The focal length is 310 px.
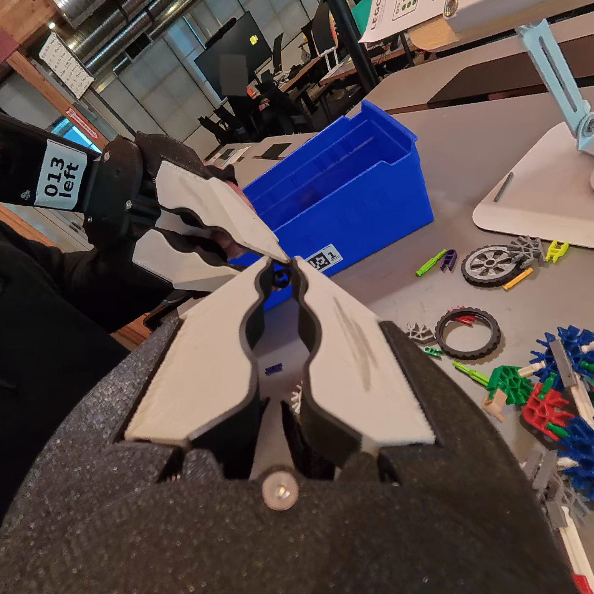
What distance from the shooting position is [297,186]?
1.683ft

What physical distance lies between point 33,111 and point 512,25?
20.542 feet

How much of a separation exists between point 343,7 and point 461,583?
124.0cm

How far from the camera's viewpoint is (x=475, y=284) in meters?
0.278

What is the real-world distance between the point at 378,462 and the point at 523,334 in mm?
225

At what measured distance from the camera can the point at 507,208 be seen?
0.310 meters

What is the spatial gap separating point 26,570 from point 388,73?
9.722 ft

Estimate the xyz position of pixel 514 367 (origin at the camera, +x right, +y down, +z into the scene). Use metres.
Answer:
(0.139, 0.045, 0.207)

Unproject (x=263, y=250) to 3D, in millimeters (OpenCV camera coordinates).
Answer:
(-17, -23, 151)

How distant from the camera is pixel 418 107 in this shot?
584 millimetres

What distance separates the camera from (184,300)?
1.733 ft

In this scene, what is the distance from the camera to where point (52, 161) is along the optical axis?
17.4cm

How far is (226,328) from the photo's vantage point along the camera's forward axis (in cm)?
9.1

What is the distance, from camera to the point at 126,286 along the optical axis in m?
0.326

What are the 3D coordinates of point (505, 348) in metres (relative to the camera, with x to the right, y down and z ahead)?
(0.150, 0.038, 0.234)

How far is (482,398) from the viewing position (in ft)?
0.729

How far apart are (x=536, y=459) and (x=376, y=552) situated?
18.1cm
